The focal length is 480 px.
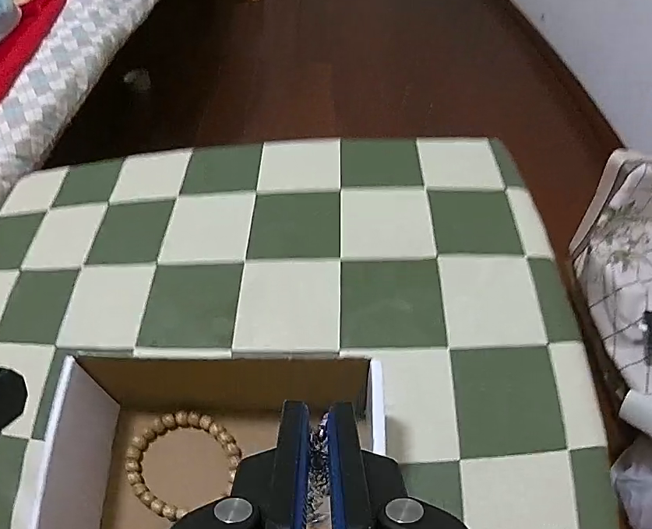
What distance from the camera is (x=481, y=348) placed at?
323 mm

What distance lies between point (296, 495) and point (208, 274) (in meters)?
0.314

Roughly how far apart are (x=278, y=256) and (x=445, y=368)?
0.158 metres

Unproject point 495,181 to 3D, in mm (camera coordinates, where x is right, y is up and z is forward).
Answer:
(160, 79, 430)

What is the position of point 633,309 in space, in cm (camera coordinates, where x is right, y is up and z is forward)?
(45.6, -6.0, 60.5)

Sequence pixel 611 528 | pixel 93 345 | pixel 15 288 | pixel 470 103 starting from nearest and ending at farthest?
pixel 611 528 < pixel 93 345 < pixel 15 288 < pixel 470 103

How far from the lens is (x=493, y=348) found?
12.71 inches

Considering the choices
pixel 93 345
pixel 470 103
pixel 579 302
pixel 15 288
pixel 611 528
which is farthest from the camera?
pixel 470 103

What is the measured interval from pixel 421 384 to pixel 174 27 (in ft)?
6.528

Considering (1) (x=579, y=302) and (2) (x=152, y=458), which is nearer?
(2) (x=152, y=458)

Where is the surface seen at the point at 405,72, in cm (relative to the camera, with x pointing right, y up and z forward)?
(25.2, 61.0, 142.6)

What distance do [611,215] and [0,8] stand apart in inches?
46.16

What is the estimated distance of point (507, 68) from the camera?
1.448 m

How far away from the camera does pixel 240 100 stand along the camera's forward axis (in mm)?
1370

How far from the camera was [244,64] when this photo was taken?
1.520 metres

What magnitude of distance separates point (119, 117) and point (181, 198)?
114.9 cm

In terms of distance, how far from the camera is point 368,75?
1425 millimetres

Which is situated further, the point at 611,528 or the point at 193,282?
the point at 193,282

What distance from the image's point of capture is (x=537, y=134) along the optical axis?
121.6 cm

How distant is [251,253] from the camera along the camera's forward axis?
38.9cm

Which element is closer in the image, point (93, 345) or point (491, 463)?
point (491, 463)

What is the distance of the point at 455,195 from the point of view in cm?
41.9

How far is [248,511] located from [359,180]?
0.386m
